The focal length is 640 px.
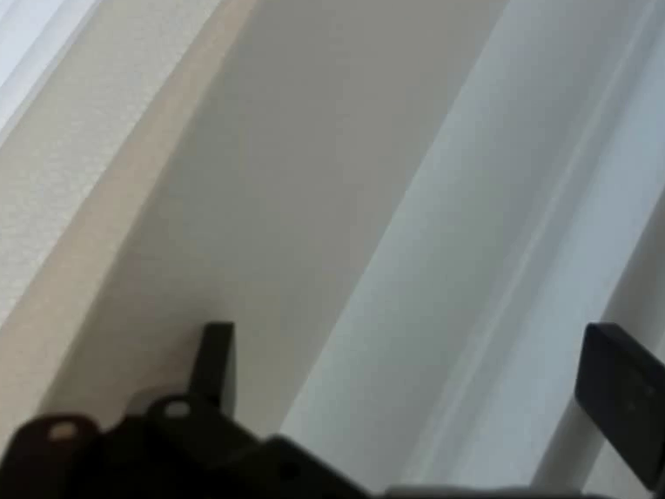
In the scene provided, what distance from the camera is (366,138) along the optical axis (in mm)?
180

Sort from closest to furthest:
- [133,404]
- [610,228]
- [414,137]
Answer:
[133,404] → [414,137] → [610,228]

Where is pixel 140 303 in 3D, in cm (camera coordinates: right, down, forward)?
(-4.2, 1.2, 13.6)

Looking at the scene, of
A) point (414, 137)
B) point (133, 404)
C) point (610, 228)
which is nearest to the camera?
point (133, 404)

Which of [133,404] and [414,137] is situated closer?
[133,404]

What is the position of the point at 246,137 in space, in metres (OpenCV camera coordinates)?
(-0.020, -0.026, 0.148)

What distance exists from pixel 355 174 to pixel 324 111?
2.2 cm

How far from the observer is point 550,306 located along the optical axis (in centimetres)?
27.2

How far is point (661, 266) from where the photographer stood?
0.251 m

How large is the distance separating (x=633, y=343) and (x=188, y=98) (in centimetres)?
11.3

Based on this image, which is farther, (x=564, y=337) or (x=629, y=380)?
(x=564, y=337)

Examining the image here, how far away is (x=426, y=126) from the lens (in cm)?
19.9

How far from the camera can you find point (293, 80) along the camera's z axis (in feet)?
0.510

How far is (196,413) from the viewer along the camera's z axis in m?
0.112

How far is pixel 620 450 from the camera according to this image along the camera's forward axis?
0.143 m

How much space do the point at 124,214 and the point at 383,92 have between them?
83mm

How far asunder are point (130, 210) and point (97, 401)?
0.137 ft

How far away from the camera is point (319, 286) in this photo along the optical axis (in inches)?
7.06

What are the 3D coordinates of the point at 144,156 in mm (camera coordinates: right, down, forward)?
(-41, -20, 138)

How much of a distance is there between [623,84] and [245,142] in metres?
0.227

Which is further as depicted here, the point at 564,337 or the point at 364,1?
the point at 564,337

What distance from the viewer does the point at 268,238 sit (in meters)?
0.160

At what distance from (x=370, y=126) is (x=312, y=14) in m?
0.036
